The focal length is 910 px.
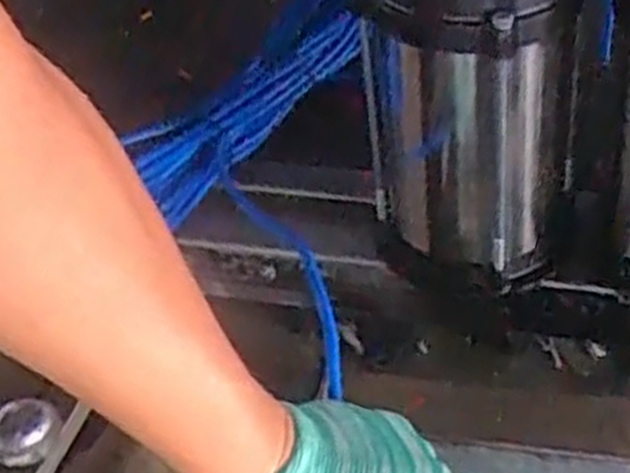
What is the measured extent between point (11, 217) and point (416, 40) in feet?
0.810

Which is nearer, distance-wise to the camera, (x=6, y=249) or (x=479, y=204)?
(x=6, y=249)

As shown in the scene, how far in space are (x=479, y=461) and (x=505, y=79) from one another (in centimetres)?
22.2

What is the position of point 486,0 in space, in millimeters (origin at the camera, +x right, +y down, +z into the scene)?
(88, -120, 453)

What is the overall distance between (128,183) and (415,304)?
12.54 inches

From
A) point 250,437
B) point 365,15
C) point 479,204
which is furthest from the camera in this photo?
point 479,204

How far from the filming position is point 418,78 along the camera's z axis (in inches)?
19.94

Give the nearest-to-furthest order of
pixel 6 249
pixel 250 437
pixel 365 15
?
pixel 6 249, pixel 250 437, pixel 365 15

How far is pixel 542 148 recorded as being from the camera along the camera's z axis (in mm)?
556

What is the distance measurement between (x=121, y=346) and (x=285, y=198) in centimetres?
34.2

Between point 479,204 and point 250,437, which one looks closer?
point 250,437

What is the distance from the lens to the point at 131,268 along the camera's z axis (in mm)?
359

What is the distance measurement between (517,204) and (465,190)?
0.033 meters

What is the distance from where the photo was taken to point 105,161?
1.118 feet

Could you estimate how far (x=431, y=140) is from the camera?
21.30 inches

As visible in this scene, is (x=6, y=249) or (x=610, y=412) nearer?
(x=6, y=249)

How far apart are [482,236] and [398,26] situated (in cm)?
15.1

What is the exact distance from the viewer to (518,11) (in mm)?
455

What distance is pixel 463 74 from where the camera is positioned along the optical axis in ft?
1.588

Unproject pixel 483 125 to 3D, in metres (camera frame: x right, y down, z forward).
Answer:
(0.096, -0.063, 0.509)

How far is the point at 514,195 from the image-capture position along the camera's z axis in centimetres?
54.3

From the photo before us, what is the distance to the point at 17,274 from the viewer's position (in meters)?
0.336

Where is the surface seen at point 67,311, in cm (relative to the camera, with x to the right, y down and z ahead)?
(-8.8, 2.7, 35.0)
